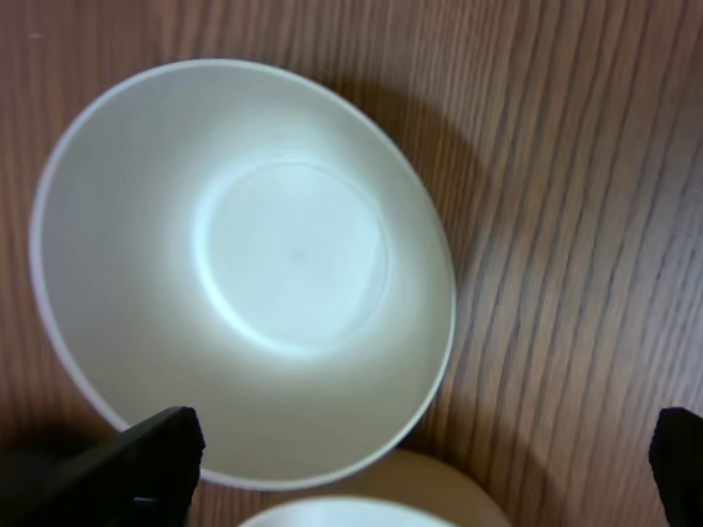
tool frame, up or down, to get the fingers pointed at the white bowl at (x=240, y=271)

down

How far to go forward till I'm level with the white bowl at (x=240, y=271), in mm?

147mm

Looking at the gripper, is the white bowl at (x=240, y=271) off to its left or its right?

left

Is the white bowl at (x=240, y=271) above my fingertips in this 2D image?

yes

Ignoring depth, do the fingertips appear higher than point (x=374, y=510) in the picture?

yes

